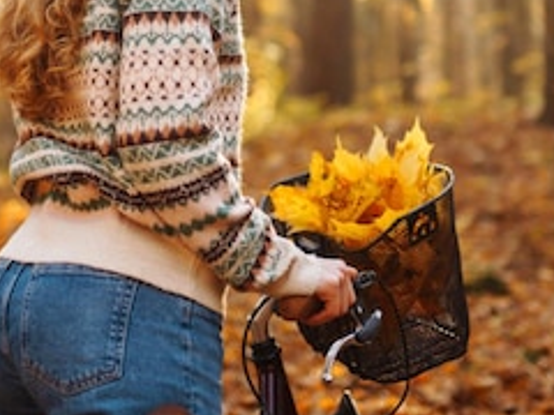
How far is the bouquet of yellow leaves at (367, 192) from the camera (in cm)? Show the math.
Edges: (291, 232), (427, 134)
True size ≈ 36.2 cm
Size in the image = √((427 - 291)² + (232 - 134)²) = 168 px
Focal length ≈ 1200 px
Distance = focal length · true size / size in the image = 1200 · 36.2 / 168 = 258.6 cm
